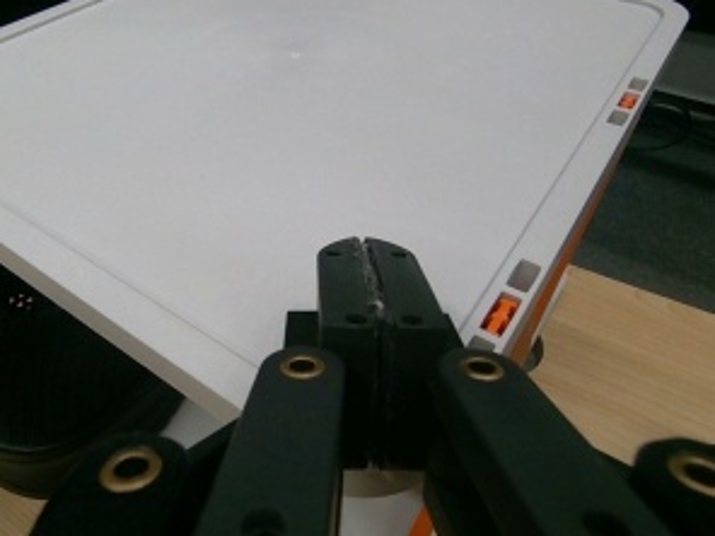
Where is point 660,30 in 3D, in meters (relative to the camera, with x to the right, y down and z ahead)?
(0.127, -0.100, 0.230)

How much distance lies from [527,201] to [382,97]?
0.224ft

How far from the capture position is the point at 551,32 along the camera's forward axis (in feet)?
0.740

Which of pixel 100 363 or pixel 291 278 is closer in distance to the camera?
pixel 291 278

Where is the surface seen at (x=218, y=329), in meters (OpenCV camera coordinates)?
(-0.032, 0.014, 0.117)

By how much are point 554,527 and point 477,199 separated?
0.361 ft

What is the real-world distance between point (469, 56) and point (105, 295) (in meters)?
0.164

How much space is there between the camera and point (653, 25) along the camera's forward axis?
0.234 m

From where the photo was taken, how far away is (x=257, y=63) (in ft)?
0.669

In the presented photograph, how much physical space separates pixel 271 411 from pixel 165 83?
6.60 inches

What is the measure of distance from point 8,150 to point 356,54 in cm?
13.2

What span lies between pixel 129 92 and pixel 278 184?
0.080m

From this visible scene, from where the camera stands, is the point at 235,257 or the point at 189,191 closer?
the point at 235,257

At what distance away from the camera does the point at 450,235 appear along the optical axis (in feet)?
0.435

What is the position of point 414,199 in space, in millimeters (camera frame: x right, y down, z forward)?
(15, -19, 148)

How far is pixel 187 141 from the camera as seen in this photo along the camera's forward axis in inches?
6.62

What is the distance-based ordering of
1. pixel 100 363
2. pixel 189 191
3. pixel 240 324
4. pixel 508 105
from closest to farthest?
pixel 240 324 < pixel 189 191 < pixel 508 105 < pixel 100 363

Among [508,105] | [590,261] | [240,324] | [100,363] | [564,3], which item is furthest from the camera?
[590,261]

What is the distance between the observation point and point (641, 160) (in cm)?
172.3

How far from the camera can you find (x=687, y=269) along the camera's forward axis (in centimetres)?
140.1

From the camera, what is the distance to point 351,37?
0.220 meters

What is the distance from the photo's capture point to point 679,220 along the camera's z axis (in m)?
1.528

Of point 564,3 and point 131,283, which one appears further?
point 564,3
